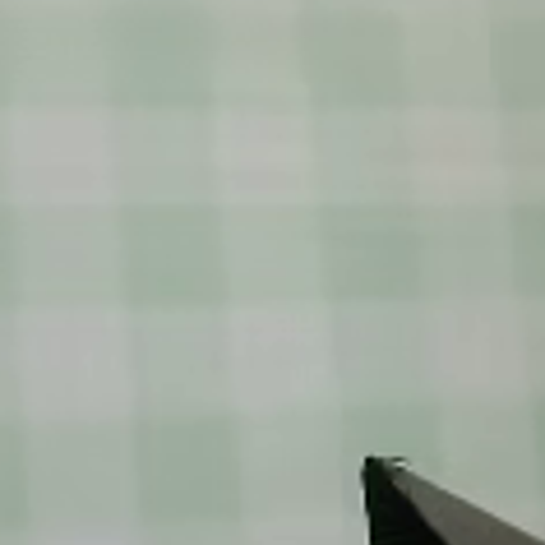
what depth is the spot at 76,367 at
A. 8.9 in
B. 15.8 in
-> B
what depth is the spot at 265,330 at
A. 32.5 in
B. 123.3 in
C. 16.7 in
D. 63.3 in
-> C
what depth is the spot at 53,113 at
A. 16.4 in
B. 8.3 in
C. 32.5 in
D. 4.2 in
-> A
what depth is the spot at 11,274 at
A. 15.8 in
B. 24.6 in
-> A
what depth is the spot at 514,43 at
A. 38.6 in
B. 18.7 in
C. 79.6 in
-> B
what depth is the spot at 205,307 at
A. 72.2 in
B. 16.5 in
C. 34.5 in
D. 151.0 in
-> B
